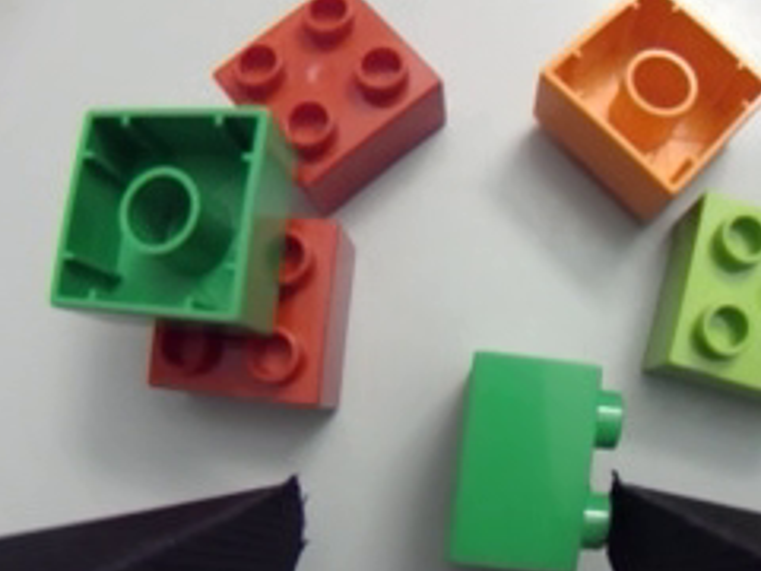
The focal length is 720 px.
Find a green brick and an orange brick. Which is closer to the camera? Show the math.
Green brick: pixel (531, 458), depth ~ 10.2 cm
Orange brick: pixel (651, 93), depth ~ 13.0 cm
Compare the depths: 10.2 < 13.0
Closer: green brick
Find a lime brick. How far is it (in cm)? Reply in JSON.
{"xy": [756, 299], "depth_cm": 11.7}
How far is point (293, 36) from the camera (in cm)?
12.6
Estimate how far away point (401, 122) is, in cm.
12.7
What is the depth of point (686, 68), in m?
0.120
